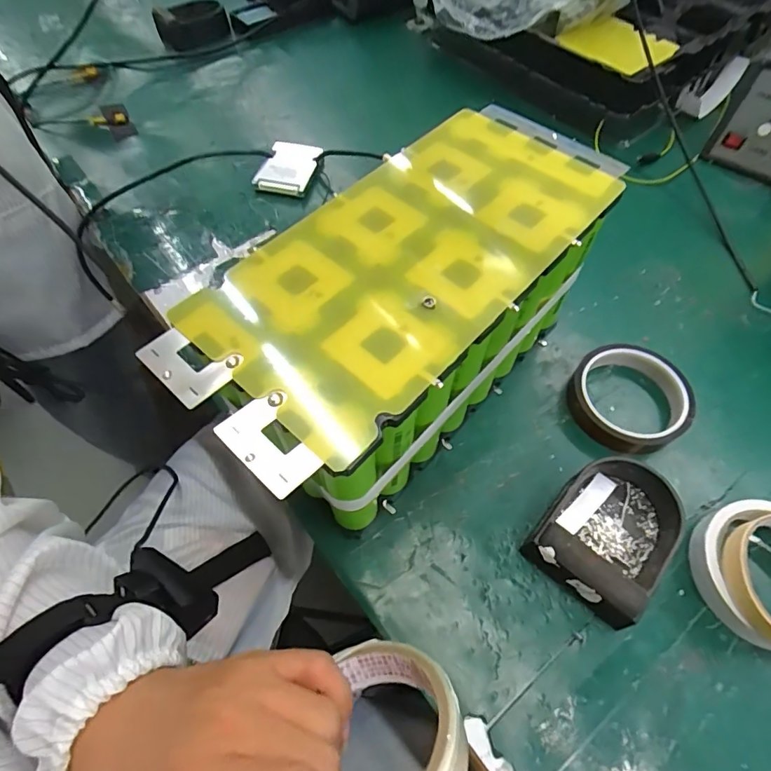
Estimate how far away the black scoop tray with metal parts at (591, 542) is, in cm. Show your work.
Opposite edges: (661, 475), (575, 594)
Real size ~ 10.1 cm
Apparent size = sqrt((661 - 575)**2 + (594 - 475)**2) = 147 px
Focal length ~ 460 px
Distance = focal length * real size / apparent size = 460 * 10.1 / 147 = 31.6 cm
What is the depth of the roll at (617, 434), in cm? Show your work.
Opposite edges: (565, 397), (694, 397)
Real size ~ 10.7 cm
Apparent size = 694 - 565 = 129 px
Distance = focal length * real size / apparent size = 460 * 10.7 / 129 = 38.2 cm
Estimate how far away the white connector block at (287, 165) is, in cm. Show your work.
Opposite edges: (253, 186), (322, 149)
Real size ~ 9.3 cm
Apparent size = sqrt((322 - 253)**2 + (186 - 149)**2) = 78 px
Distance = focal length * real size / apparent size = 460 * 9.3 / 78 = 54.8 cm
